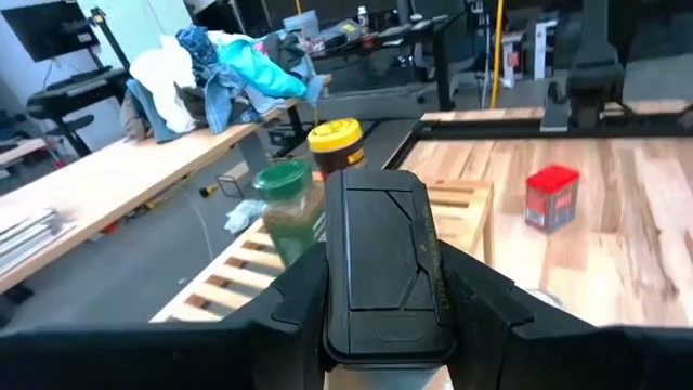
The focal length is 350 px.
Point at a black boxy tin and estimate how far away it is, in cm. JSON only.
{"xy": [388, 307], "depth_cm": 8.2}
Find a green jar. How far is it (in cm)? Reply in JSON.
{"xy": [289, 191], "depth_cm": 26.2}
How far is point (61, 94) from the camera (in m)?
2.228
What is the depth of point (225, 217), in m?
2.204
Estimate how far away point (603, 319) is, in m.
0.393
